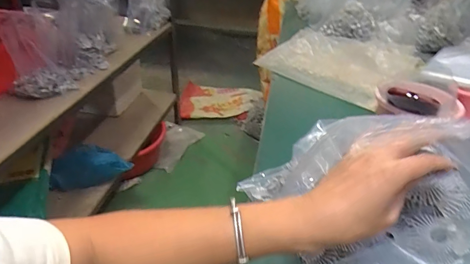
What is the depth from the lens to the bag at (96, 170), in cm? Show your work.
Edge pixels: (49, 176), (133, 164)
Physical span across the view ≈ 30.2 cm
Span in the image = √((133 - 49)² + (176 - 164)²) = 85 px
Focal length ≈ 360 px
Depth = focal length · physical span / span in the image = 360 · 30.2 / 85 = 127.9 cm
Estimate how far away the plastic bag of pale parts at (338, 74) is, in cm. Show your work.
Edge pixels: (253, 63), (423, 64)
Physical span across the view ≈ 44.3 cm
Span in the image = √((423 - 253)² + (64 - 63)²) = 170 px
Depth = focal length · physical span / span in the image = 360 · 44.3 / 170 = 93.8 cm
